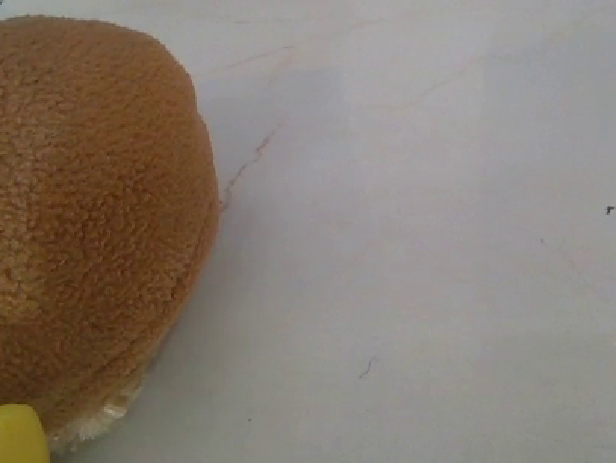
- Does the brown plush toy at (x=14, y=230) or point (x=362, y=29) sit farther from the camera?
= point (x=362, y=29)
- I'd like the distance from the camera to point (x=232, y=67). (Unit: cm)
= 29.4
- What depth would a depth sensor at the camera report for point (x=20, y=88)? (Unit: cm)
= 12.8
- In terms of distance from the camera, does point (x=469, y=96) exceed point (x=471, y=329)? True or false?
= True.
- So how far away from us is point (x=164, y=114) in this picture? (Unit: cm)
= 14.4
